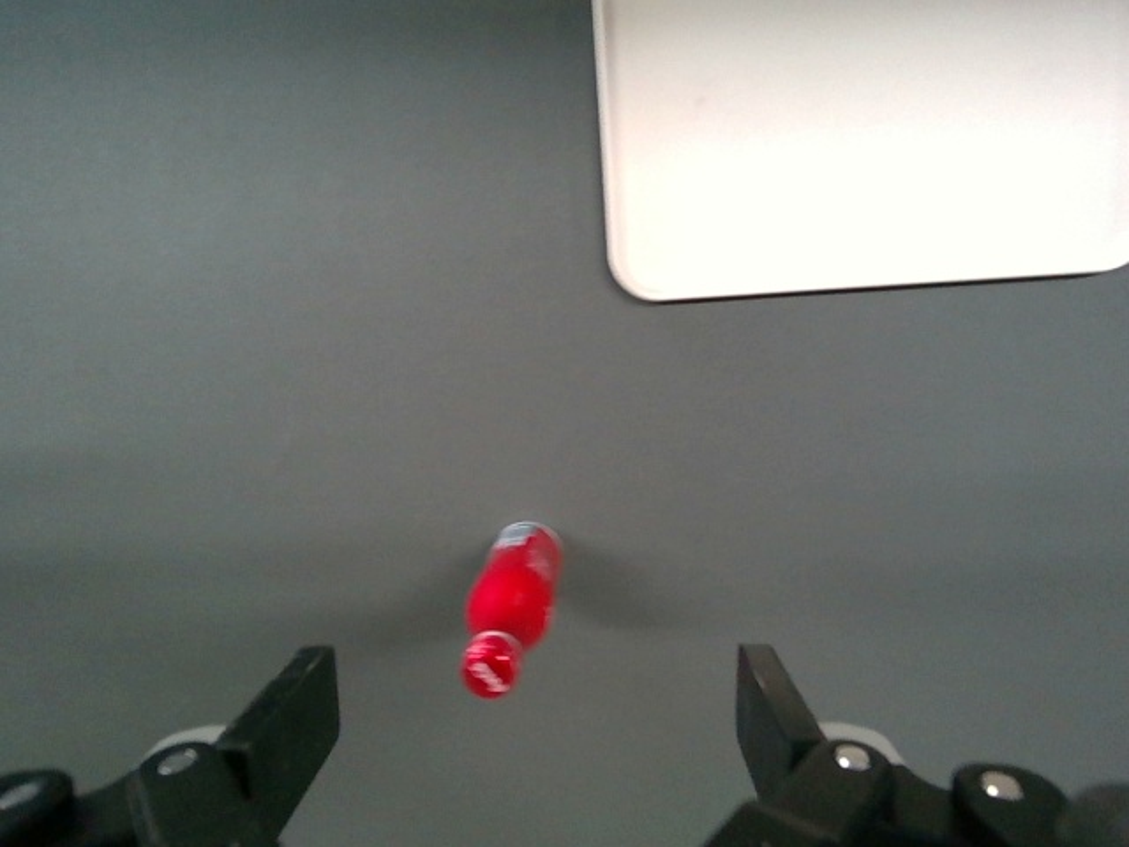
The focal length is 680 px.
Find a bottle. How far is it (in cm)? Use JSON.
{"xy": [512, 595], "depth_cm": 39.4}
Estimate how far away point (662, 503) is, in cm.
51.0
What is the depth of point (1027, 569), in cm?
51.6
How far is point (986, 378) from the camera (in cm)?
49.4
